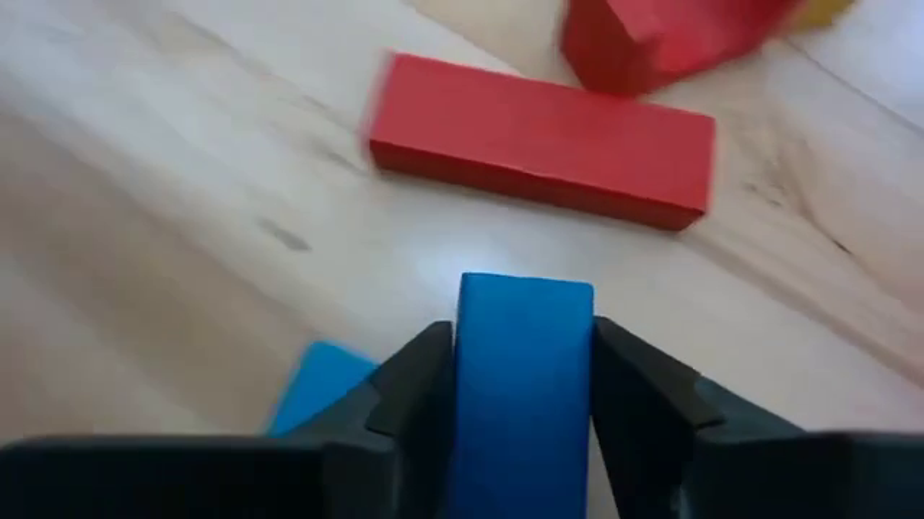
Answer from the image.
The overall length of the long red block seen at <501, 134> works out to 8.8 cm.
The breadth of the long red block seen at <501, 134> is about 3.1 cm.
